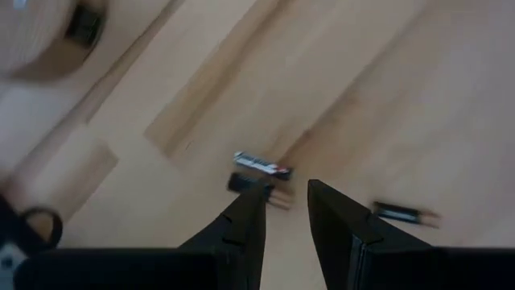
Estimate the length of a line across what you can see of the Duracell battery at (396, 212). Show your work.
True size ≈ 4.8 cm
Edges: (372, 208), (438, 220)
Size in pixels = √((438 − 372)² + (220 − 208)²) = 67 px
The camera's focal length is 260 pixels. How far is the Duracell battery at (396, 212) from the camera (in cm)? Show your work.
Distance from the camera = focal length × true size / size in pixels = 260 × 4.8 / 67 = 18.6 cm
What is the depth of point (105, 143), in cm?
21.4
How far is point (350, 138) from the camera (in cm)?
19.1
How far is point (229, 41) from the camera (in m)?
0.198
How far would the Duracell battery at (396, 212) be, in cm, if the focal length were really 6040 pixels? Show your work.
Distance from the camera = focal length × true size / size in pixels = 6040 × 4.8 / 67 = 432.7 cm
